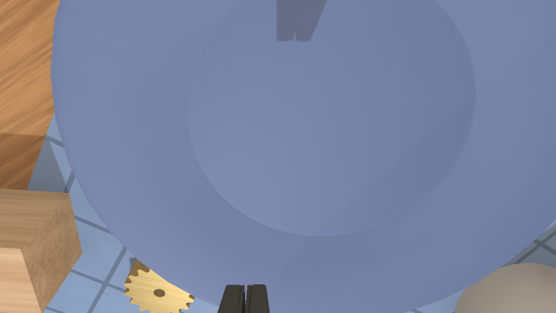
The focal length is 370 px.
- Tell me the distance from the camera to the block at (35,248).
(1) 4.4 cm (2) 17.5 cm (3) 8.8 cm
- (2) 17.5 cm
- Which of the two, the plate at (313,141) or the gear at (155,291), is further from the camera?
(1) the gear (2) the plate
- (1) the gear
- Determine whether pixel (235,65) or pixel (198,185) is closer to the camera.
(1) pixel (198,185) (2) pixel (235,65)
- (2) pixel (235,65)
- Pixel (99,134) is how far from the camera?
(1) 16.6 cm (2) 7.9 cm
- (1) 16.6 cm
- Pixel (539,147) is how far from the camera?
(1) 26.7 cm (2) 40.9 cm (3) 11.4 cm (4) 17.4 cm
- (4) 17.4 cm
- Which one is closer up, pixel (161,124) or pixel (84,305)?
(1) pixel (161,124) (2) pixel (84,305)
- (1) pixel (161,124)
- How far away from the viewer does pixel (446,118) sit?
(1) 17.9 cm (2) 39.0 cm
- (1) 17.9 cm
